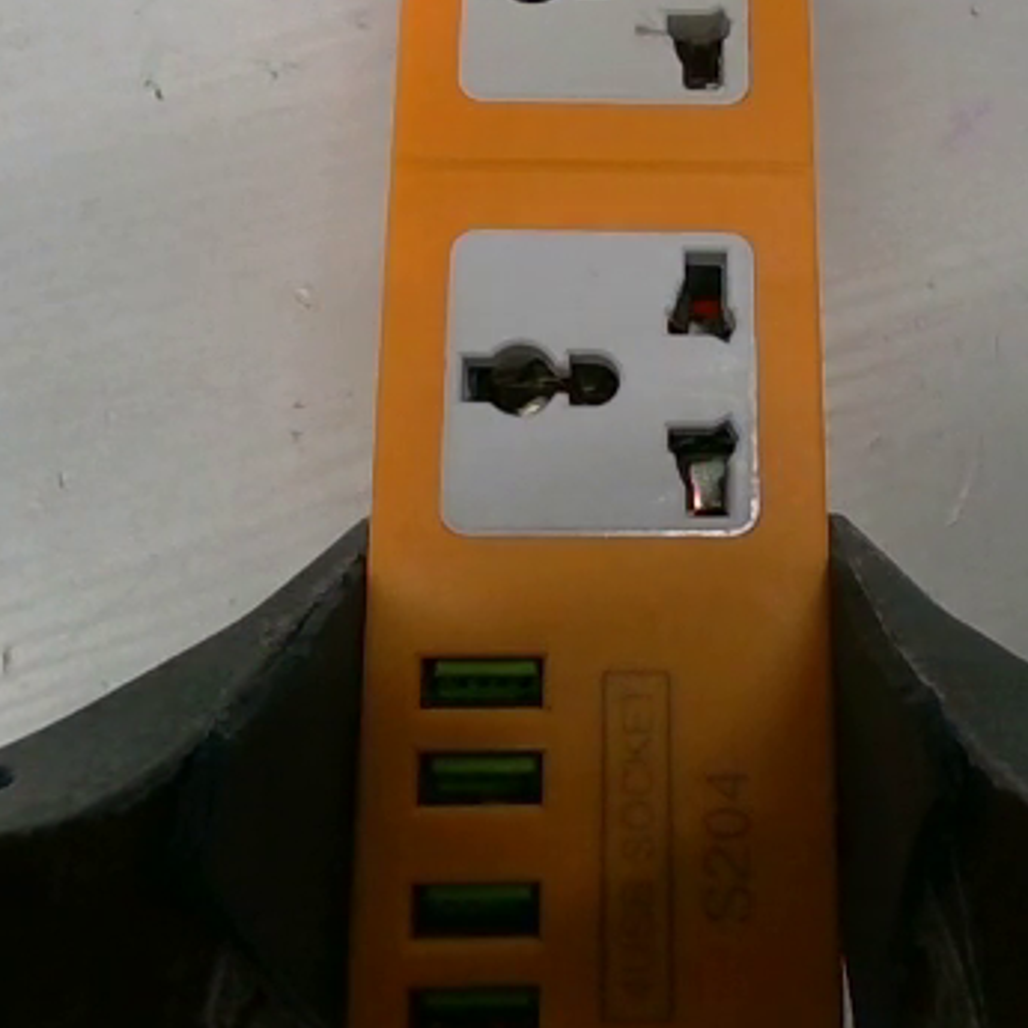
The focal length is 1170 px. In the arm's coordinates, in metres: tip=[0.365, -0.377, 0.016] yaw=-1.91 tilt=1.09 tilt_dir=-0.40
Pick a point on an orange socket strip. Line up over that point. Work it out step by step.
Orange socket strip: at (606, 367)
Where the gripper would land: (613, 538)
Gap right in the picture ≈ -0.002 m
Gap up in the picture ≈ 0.016 m
Picture right, in the arm's axes = (cos(yaw), sin(yaw)) = (cos(-1.91), sin(-1.91)) = (-0.333, -0.943)
Picture up, in the arm's axes = (-sin(yaw), cos(yaw)) = (0.943, -0.333)
Move = gap right * picture right + gap up * picture up = -0.002 * (-0.333, -0.943) + 0.016 * (0.943, -0.333) = (0.016, -0.003) m
Target = tip + move = (0.365, -0.377) + (0.016, -0.003) = (0.381, -0.380) m
Distance to move = sqrt(0.016^2 + (-0.003)^2) = 0.016 m
Lined up before moving (within 0.02 m)? 0.016 < 0.02, so yes
